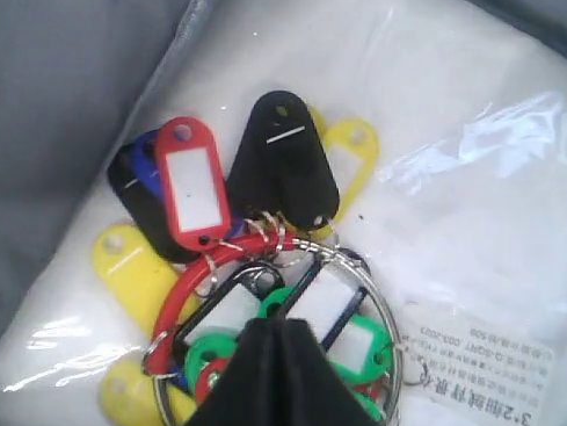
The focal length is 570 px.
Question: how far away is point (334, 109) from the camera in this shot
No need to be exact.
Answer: Approximately 0.21 m

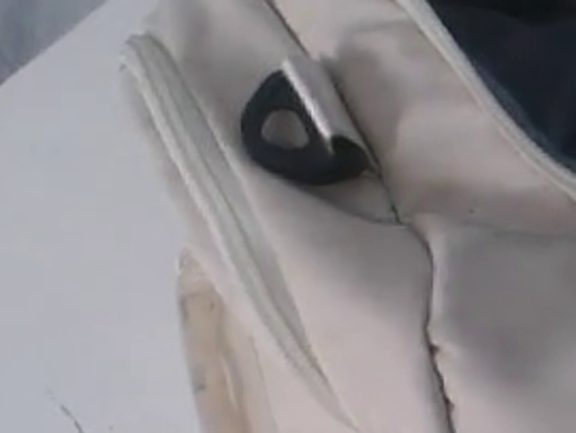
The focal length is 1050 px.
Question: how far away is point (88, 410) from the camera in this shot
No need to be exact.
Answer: Approximately 0.48 m

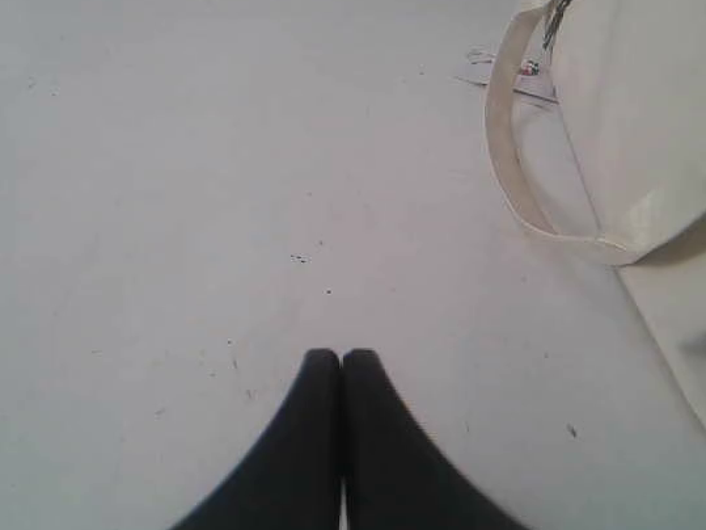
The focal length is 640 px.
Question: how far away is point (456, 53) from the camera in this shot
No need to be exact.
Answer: Approximately 0.48 m

